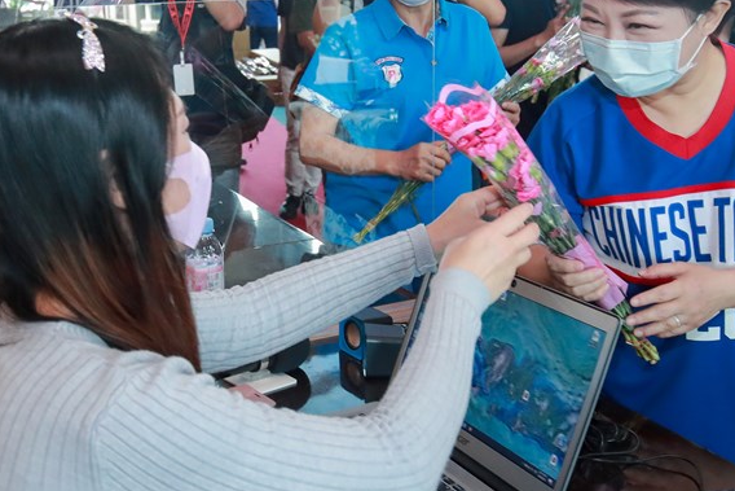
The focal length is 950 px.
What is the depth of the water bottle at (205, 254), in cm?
180.8
